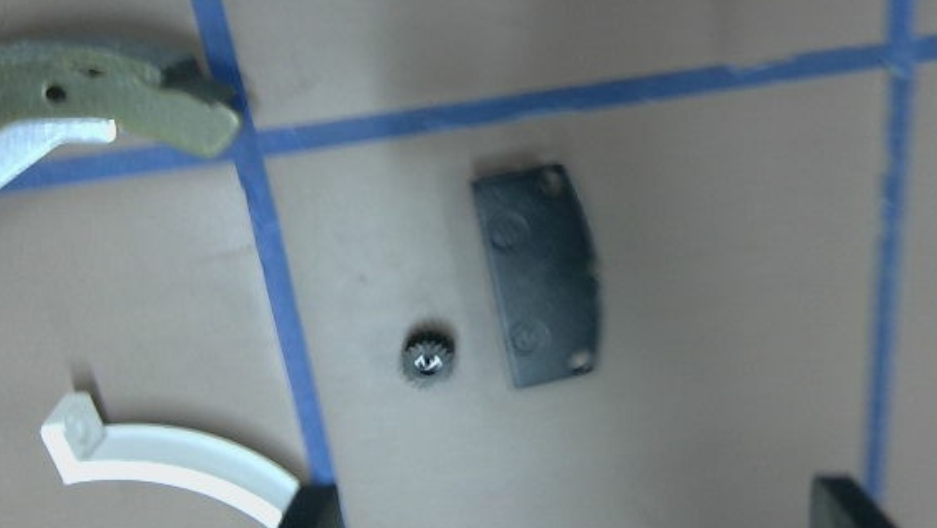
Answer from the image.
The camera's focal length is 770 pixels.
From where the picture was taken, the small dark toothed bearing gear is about 29.8 cm away.
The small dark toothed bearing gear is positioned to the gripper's left.
